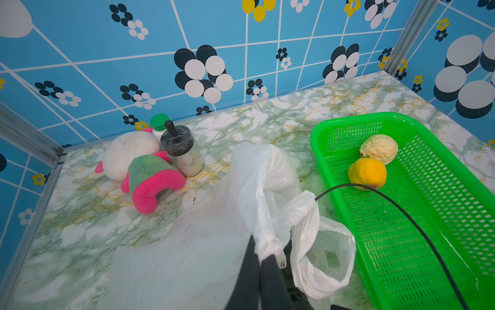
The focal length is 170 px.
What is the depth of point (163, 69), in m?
0.459
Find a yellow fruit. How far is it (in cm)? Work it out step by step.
Pixel: (366, 170)
Opposite edges: (364, 184), (371, 158)
Apparent span = sqrt((371 - 364)^2 + (184 - 158)^2) = 27 px
Real span: about 5.4 cm
Distance from the camera = focal length * real span / apparent span = 170 * 5.4 / 27 = 34.0 cm
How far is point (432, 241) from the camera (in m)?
0.337
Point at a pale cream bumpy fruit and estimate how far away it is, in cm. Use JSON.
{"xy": [379, 147], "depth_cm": 39.2}
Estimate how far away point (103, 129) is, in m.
0.516
